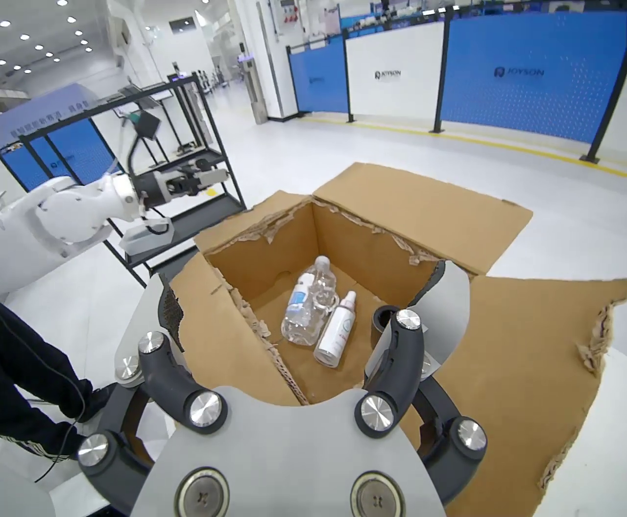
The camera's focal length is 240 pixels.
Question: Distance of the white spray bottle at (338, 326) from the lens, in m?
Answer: 0.36

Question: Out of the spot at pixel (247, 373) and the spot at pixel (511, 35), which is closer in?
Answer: spot at pixel (247, 373)

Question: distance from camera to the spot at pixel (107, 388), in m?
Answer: 1.11

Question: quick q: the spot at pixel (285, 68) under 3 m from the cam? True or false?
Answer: False.

